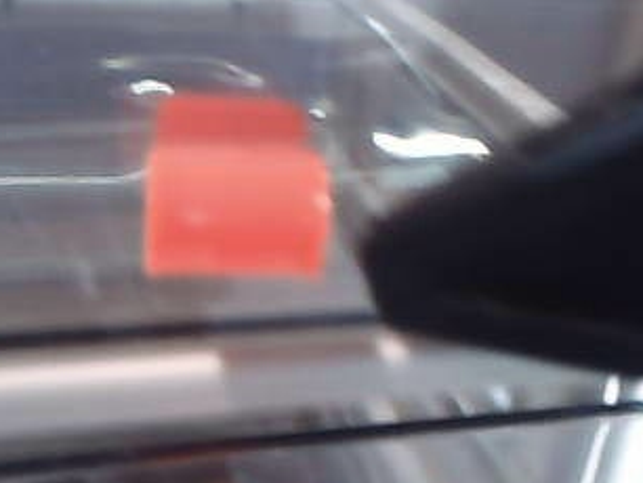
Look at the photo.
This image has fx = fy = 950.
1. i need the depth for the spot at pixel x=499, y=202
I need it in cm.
9.7 cm
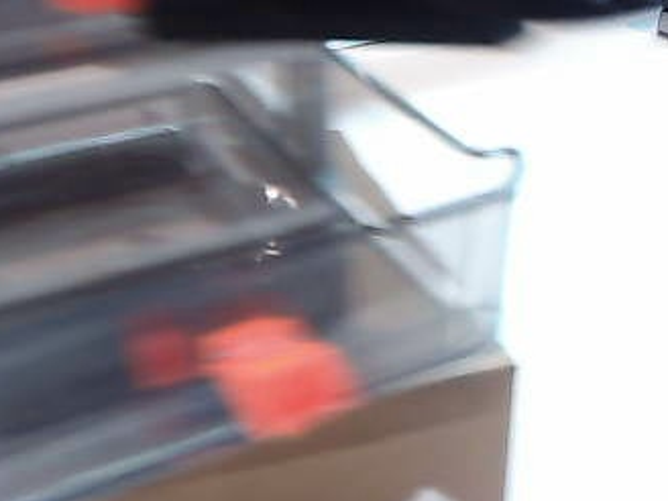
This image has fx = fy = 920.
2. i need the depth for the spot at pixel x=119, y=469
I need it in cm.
25.4 cm
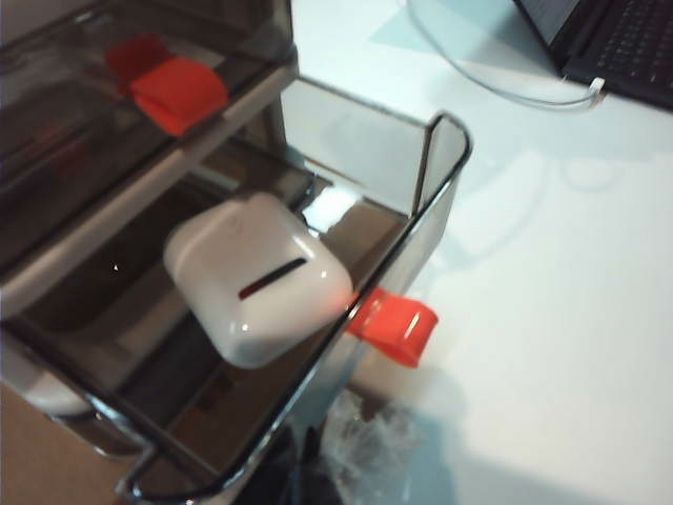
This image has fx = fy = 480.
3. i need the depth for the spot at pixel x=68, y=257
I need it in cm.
11.9 cm
